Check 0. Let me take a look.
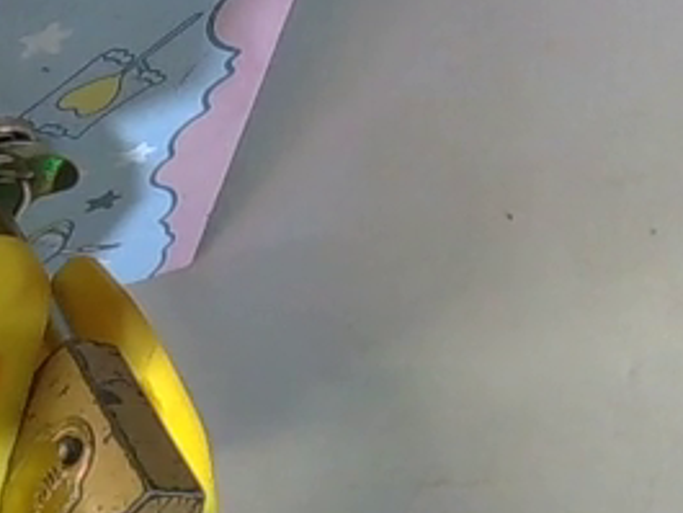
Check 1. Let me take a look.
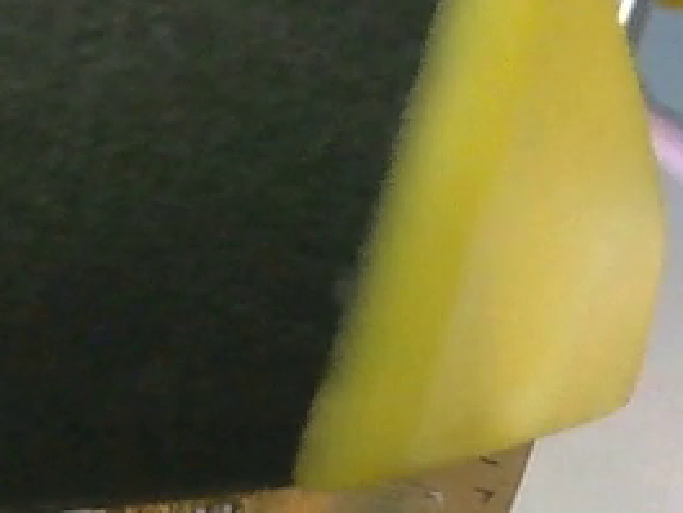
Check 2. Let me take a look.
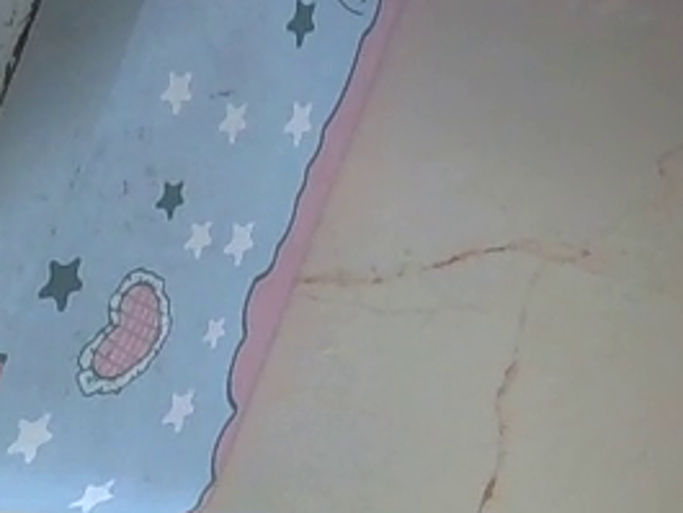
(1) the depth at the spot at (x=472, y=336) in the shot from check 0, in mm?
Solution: 144 millimetres
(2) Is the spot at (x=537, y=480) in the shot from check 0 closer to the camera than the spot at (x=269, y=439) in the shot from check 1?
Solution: No
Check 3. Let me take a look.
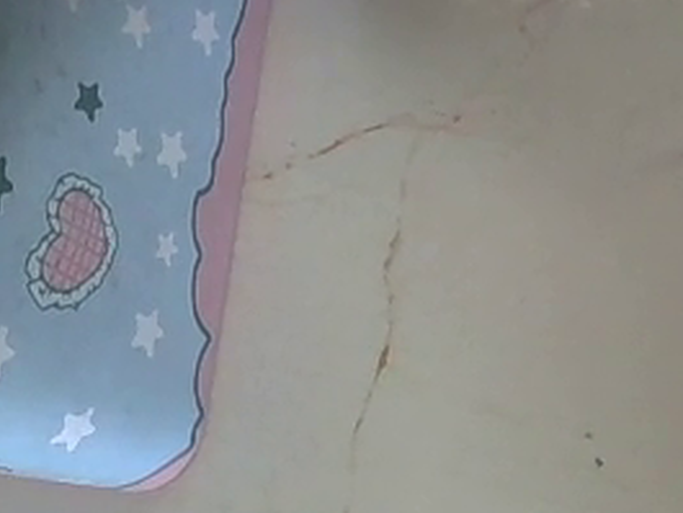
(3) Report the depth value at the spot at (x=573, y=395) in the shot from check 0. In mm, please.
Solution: 129 millimetres
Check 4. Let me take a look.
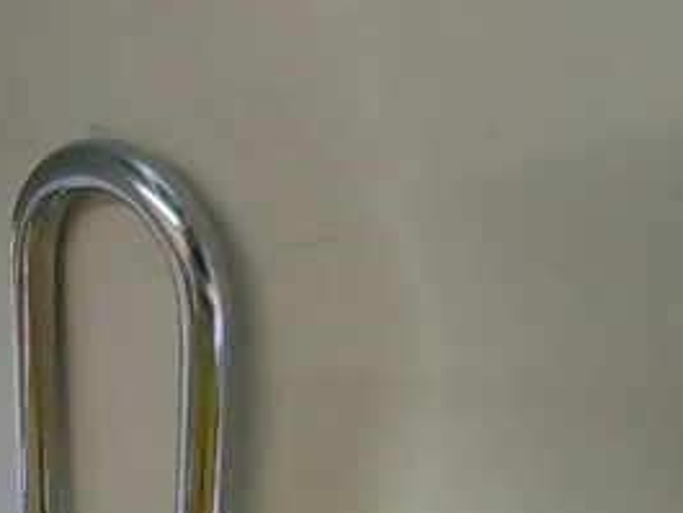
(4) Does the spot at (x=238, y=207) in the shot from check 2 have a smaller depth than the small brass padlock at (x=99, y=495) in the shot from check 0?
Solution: No
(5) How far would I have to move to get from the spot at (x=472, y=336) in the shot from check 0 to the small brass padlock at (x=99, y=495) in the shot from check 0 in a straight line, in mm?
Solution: 63 millimetres
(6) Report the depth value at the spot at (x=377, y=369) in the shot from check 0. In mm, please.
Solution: 169 millimetres
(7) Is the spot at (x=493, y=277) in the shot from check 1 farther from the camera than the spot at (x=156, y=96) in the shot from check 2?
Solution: No
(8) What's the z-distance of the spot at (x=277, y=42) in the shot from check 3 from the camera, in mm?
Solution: 167 millimetres
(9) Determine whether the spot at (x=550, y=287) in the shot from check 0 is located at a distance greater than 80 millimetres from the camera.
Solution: Yes
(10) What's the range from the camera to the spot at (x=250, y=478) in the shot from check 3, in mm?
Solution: 147 millimetres
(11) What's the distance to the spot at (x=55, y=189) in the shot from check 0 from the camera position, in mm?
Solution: 155 millimetres
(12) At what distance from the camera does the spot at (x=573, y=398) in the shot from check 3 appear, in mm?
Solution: 131 millimetres
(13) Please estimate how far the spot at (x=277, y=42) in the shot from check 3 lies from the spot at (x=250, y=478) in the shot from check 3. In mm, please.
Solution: 69 millimetres
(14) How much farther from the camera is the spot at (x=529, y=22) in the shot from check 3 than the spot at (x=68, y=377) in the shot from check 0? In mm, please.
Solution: 40 millimetres
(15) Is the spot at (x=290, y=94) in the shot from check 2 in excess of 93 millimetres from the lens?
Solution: Yes
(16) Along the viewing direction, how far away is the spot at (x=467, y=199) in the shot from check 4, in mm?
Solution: 69 millimetres
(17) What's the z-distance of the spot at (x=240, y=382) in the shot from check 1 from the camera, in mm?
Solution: 48 millimetres
